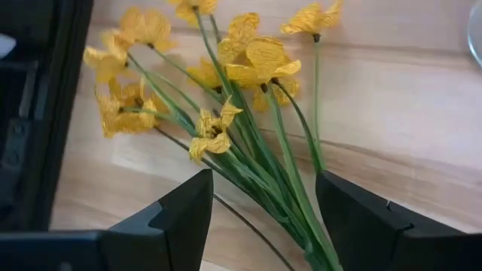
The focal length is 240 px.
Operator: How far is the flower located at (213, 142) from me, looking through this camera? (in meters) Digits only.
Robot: 0.109
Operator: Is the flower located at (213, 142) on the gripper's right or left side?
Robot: left
